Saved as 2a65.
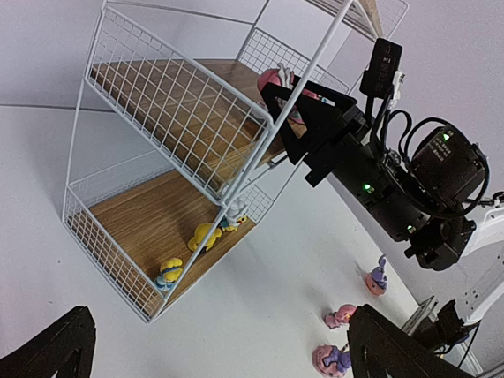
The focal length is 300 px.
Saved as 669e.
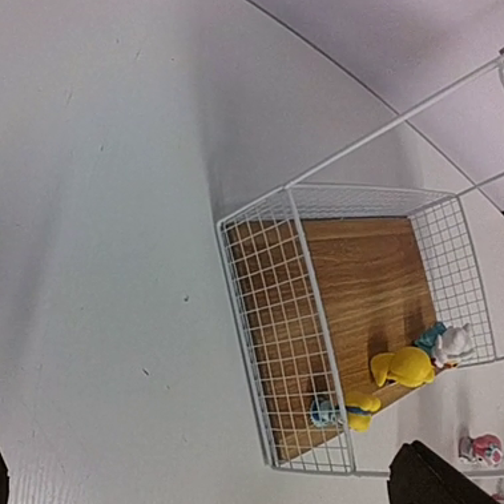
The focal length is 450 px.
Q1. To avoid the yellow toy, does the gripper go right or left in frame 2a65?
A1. Right.

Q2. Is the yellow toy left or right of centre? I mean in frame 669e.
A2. Right.

